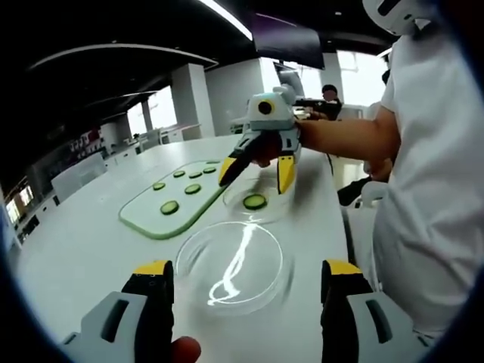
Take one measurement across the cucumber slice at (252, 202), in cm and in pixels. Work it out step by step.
True size ≈ 3.1 cm
Endpoints: (244, 205), (265, 198)
Apparent size = sqrt((265 - 244)^2 + (205 - 198)^2) = 22 px
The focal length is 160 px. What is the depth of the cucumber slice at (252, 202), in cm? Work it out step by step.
Depth = focal length * true size / apparent size = 160 * 3.1 / 22 = 22.5 cm
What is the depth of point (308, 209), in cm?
20.3
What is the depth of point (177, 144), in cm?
90.1
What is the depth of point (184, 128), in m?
3.140
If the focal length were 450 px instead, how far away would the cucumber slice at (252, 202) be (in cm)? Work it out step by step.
Depth = focal length * true size / apparent size = 450 * 3.1 / 22 = 63.4 cm
